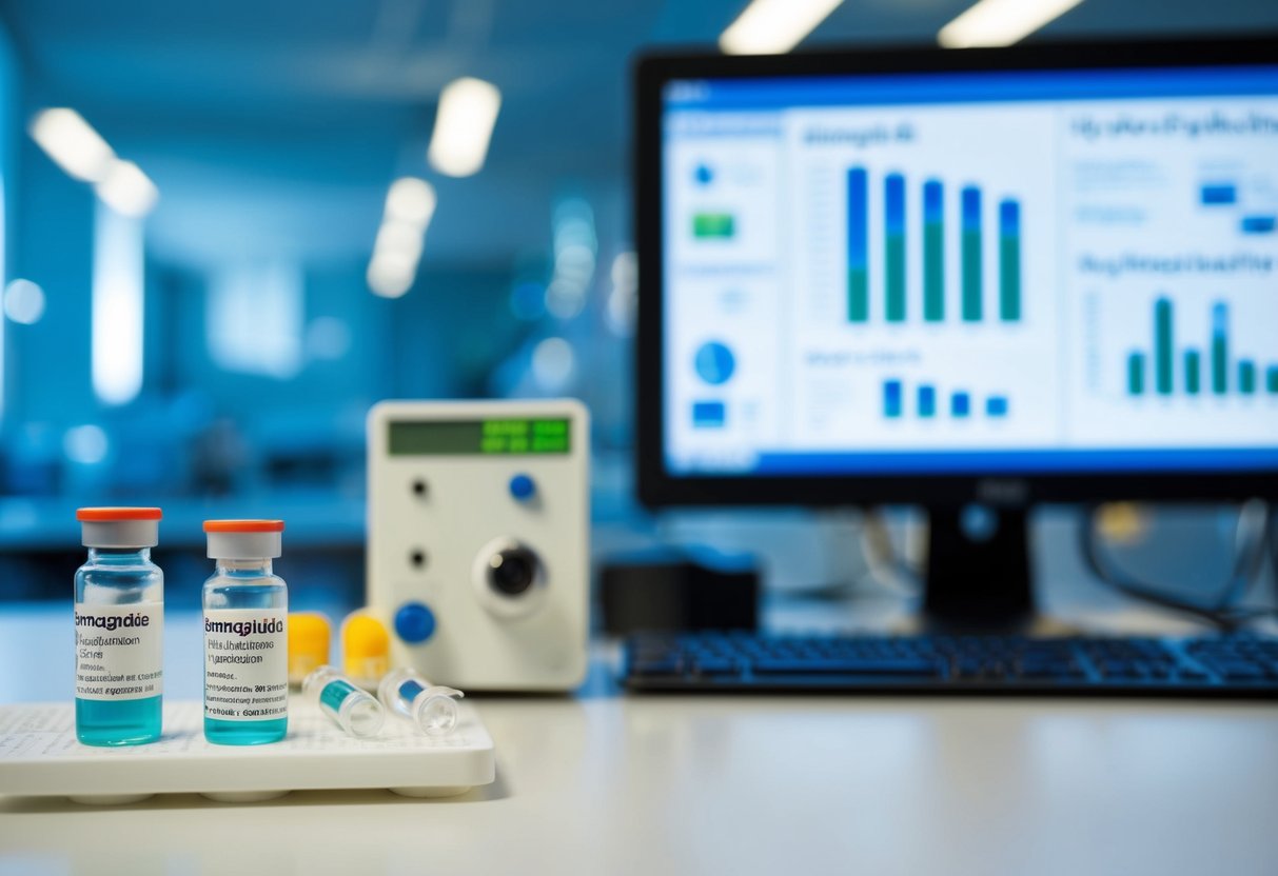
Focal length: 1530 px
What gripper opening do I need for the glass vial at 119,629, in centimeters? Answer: 2.2
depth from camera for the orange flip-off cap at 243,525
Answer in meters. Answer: 0.392
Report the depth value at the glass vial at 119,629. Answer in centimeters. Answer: 38.9
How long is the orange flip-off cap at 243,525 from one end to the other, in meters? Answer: 0.020
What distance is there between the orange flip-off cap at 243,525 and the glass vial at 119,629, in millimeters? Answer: 40
